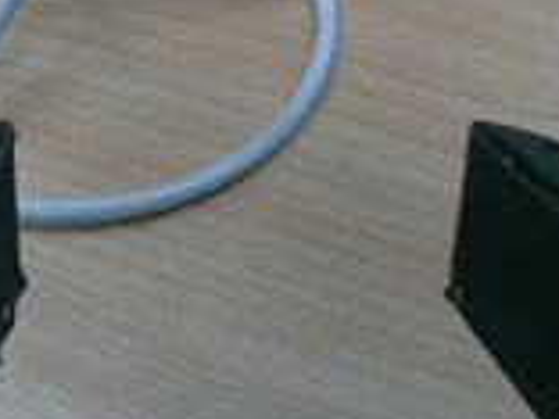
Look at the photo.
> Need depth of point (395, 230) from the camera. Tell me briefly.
Roughly 17.1 cm.
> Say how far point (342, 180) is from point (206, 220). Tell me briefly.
Best guess: 3.2 cm.
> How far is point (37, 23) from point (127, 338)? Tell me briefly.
About 8.9 cm apart.
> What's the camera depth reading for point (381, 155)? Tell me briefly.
Estimated at 18.1 cm.
